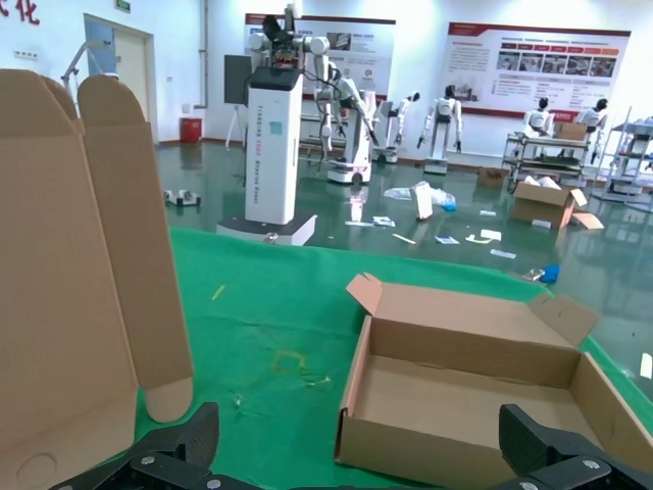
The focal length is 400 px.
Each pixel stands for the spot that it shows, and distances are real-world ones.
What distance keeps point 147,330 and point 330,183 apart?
4880 mm

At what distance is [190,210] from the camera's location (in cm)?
330.4

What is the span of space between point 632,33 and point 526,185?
2.99 m

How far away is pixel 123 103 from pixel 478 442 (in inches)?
16.52

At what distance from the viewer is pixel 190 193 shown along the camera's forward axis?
3.75 metres

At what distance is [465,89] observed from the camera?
229.38 inches

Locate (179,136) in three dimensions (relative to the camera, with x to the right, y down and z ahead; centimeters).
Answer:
(-223.6, -166.2, 595.1)

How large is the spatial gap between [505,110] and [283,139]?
4696mm

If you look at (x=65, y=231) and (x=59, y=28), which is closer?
(x=65, y=231)

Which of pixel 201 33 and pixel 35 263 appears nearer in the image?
pixel 35 263

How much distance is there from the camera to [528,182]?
4277mm

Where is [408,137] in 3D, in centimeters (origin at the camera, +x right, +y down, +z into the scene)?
(124.9, -172.2, 624.3)

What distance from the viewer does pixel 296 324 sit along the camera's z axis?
0.54 m

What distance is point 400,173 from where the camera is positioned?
20.062ft

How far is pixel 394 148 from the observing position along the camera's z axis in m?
6.27

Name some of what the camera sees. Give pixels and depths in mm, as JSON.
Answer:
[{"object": "paper box", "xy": [480, 399], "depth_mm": 428}]

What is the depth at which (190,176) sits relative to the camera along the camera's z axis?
4447 mm

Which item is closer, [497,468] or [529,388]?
[497,468]
